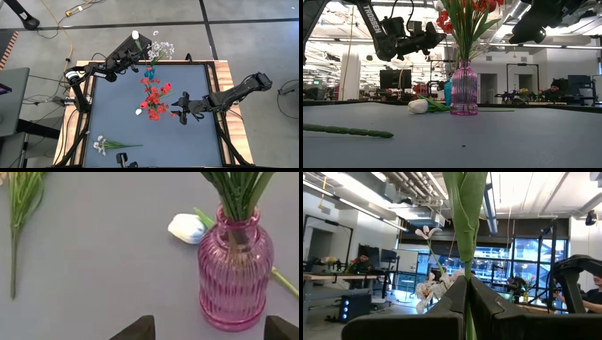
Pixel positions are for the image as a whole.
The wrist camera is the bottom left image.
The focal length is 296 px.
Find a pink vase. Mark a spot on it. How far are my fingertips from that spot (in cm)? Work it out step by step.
Where the fingertips would meet: at (212, 329), depth ≈ 10.9 cm
Pink vase: at (235, 278), depth ≈ 22.3 cm
Ahead = object depth - fingertip depth = 22.3 - 10.9 = 11.4 cm
Right of the fingertips ≈ 2.8 cm
Down from the fingertips ≈ -1.9 cm
Total distance = √(ahead² + right² + down²) = √(11.4² + 2.8² + (-1.9)²) = 11.9 cm
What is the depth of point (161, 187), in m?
0.413
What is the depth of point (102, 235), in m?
0.371
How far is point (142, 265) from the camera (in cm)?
33.9
